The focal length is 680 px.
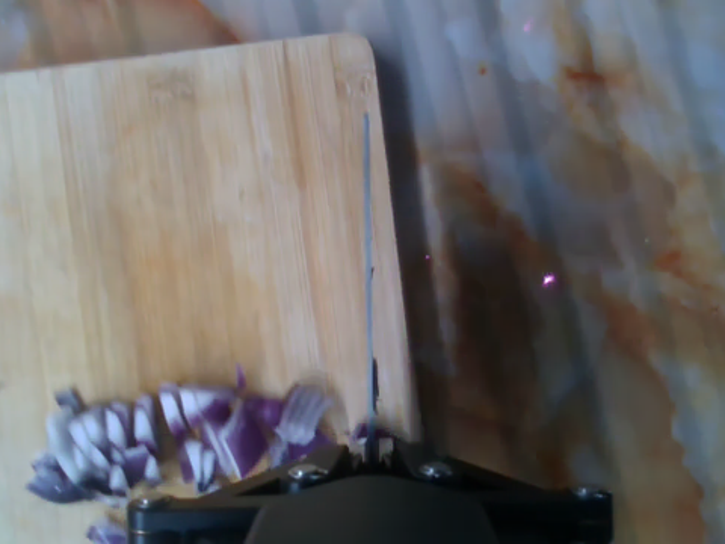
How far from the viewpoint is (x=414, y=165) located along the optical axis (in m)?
0.31

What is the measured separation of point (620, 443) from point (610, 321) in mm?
56

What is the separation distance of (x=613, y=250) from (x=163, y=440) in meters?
0.22

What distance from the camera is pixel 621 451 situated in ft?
1.02

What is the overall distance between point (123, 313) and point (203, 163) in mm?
73

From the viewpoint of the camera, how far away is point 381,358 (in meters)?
0.30

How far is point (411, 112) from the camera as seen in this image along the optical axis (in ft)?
1.02

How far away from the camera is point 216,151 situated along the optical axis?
11.66 inches

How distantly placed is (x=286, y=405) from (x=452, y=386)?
0.08m

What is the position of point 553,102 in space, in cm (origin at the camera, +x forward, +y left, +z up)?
(31.1, -8.8, 7.8)

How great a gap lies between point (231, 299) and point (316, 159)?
7.1 cm

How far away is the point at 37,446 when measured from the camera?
29.8 centimetres

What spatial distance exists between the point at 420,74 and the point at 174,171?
0.12m

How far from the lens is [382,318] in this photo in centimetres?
29.6

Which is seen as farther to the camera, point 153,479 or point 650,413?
point 650,413

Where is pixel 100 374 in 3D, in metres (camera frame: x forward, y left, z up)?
(0.298, 0.112, -0.044)

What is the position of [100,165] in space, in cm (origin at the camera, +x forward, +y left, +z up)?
(29.7, 11.2, 4.6)

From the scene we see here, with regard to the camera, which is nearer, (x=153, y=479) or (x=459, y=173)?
(x=153, y=479)

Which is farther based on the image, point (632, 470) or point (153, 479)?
point (632, 470)

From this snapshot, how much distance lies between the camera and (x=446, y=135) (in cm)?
31.1

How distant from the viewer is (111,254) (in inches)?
11.70
